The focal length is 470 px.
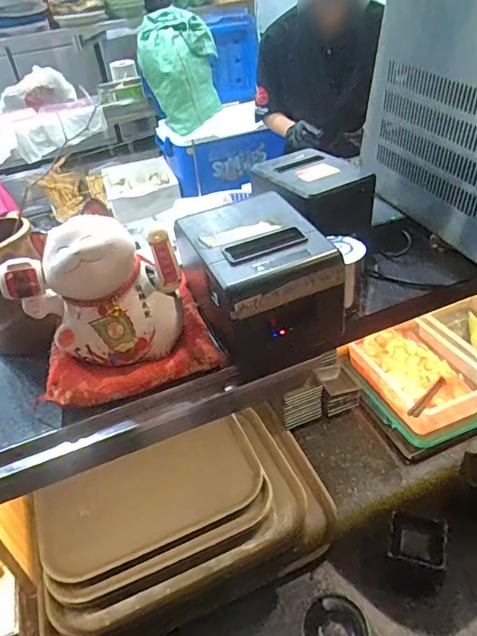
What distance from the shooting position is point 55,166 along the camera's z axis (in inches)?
95.73

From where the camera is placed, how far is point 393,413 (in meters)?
0.871

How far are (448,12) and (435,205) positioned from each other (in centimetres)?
24.0

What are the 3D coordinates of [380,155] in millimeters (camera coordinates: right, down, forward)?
(231, -264, 759)

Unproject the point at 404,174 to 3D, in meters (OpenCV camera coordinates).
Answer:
(0.257, -0.222, 0.725)

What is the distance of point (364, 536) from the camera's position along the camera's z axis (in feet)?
2.339

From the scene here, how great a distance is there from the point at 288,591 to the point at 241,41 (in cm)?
249.6

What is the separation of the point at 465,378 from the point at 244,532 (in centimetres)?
51.6

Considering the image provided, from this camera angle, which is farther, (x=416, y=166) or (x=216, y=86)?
(x=216, y=86)

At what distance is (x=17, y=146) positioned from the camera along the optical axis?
2.277 metres

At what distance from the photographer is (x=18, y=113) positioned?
227.5 cm

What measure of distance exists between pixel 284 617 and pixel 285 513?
5.32 inches

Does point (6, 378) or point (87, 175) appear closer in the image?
point (6, 378)

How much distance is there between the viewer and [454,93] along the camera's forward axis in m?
0.583

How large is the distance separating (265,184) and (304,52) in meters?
1.048

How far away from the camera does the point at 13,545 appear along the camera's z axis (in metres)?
0.647

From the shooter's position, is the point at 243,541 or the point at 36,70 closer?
the point at 243,541

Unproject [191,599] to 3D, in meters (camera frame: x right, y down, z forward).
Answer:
(-0.066, 0.394, 0.654)

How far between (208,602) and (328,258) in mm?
508

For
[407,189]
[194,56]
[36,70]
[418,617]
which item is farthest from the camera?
[36,70]

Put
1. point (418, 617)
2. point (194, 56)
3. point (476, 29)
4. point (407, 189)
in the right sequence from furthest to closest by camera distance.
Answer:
point (194, 56) → point (407, 189) → point (418, 617) → point (476, 29)

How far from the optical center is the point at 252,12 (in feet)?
7.993

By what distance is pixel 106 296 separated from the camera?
50.7cm
